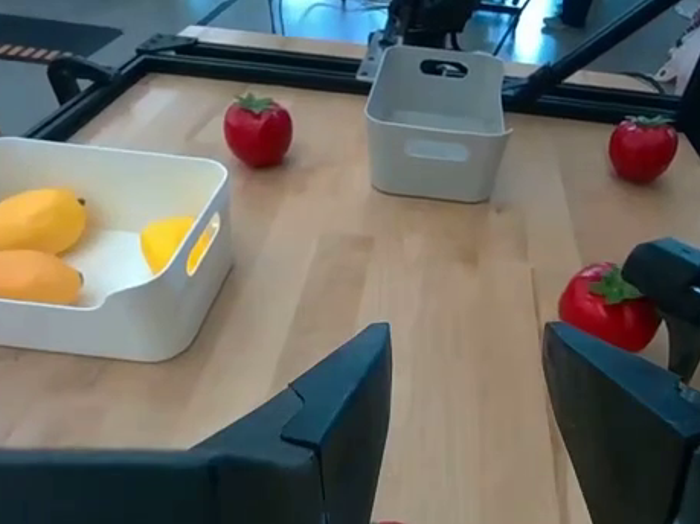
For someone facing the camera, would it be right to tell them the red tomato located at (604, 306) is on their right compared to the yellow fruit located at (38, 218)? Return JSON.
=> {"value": "no"}
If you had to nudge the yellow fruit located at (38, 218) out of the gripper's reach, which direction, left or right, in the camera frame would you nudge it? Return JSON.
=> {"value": "left"}
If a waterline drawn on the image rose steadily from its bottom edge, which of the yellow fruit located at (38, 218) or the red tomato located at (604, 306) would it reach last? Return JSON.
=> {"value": "the yellow fruit"}
